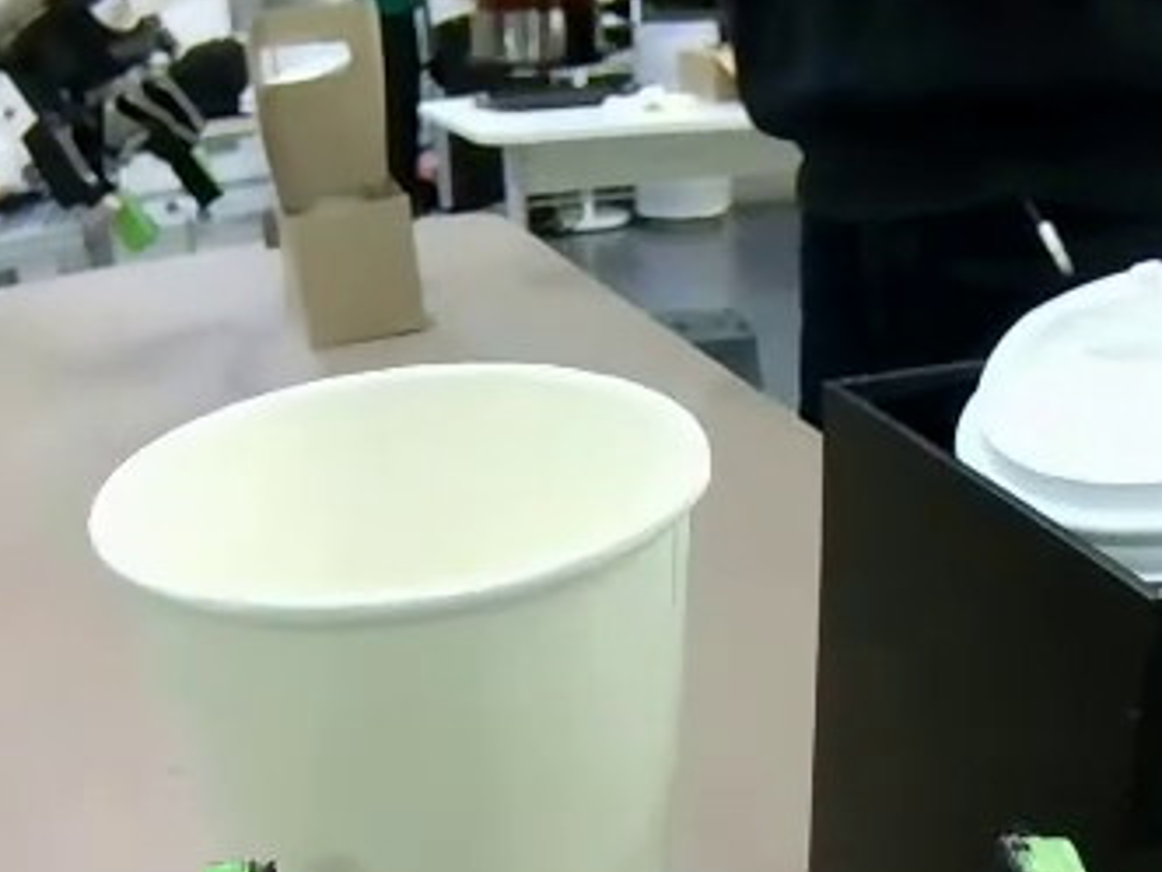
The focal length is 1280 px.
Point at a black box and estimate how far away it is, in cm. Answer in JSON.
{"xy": [1149, 740], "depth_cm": 18.3}
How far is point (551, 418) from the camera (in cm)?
21.2
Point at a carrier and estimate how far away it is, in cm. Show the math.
Position in the image: (327, 162)
Opposite edges: (274, 183), (385, 164)
Apparent size = √((385 - 274)² + (183 - 164)²) = 113 px
Actual size ≈ 8.0 cm
Depth = focal length × actual size / apparent size = 1280 × 8.0 / 113 = 90.6 cm
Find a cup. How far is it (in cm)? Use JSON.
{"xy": [421, 779], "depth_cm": 15.5}
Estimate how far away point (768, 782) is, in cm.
37.4
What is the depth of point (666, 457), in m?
0.187
